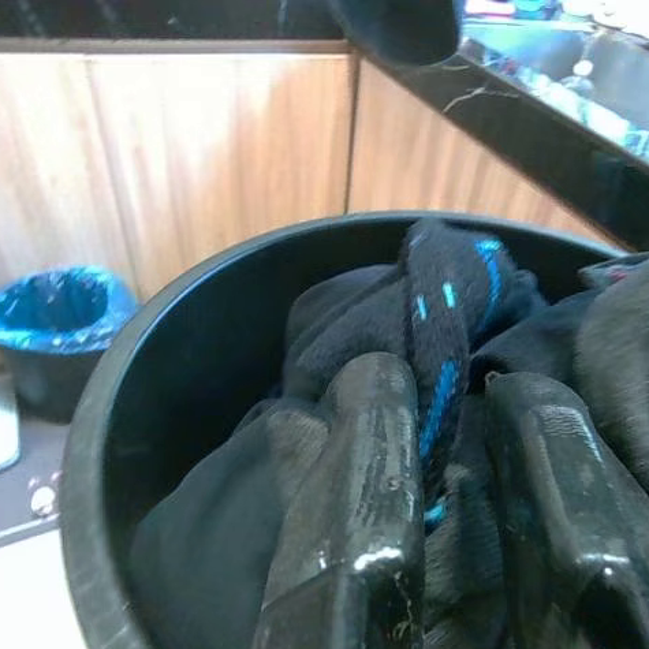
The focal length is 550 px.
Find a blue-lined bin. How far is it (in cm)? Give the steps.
Position in the image: (52, 321)
Opposite edges: (14, 384), (84, 267)
Size in pixels = √((84 - 14)² + (384 - 267)²) = 136 px
Physical size ≈ 25.6 cm
Depth = focal length · physical size / size in pixels = 550 · 25.6 / 136 = 103.5 cm
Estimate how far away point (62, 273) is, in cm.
106.4
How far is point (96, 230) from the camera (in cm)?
105.6
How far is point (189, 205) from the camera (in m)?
1.11
